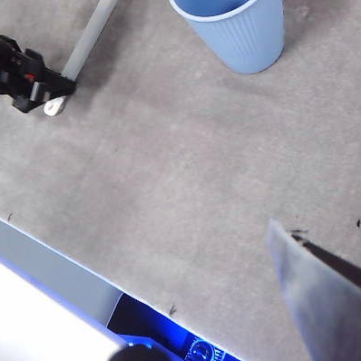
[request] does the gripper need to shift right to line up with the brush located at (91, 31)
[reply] no
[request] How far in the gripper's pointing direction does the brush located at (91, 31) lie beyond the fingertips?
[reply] 389 mm
